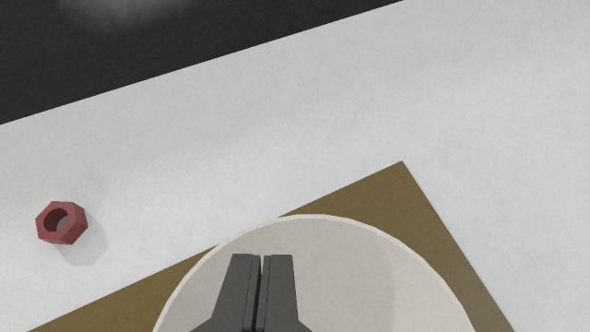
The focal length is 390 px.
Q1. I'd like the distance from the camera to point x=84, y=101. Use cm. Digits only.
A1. 39.1

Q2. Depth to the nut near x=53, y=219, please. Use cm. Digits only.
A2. 32.9

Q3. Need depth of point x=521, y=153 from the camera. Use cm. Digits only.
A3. 32.9

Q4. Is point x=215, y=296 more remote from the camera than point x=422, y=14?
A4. No.

